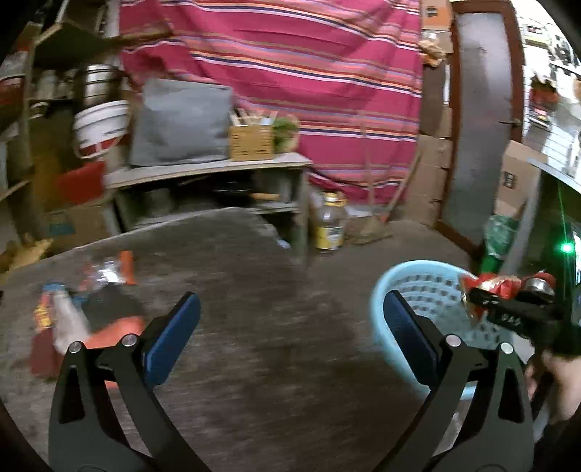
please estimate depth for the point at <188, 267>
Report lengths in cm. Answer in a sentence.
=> The point at <188, 267> appears at a camera distance of 33.7 centimeters.
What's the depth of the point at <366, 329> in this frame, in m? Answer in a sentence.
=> The range from the camera to the point at <366, 329> is 0.238 meters.
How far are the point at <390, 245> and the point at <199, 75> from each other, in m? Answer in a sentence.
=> The point at <390, 245> and the point at <199, 75> sit about 1.460 meters from each other.
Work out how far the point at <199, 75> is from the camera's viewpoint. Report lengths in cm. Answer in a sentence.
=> The point at <199, 75> appears at a camera distance of 83.6 centimeters.
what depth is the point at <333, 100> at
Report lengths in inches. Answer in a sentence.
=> The point at <333, 100> has a depth from the camera of 43.2 inches.
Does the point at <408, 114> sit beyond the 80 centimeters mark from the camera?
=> yep
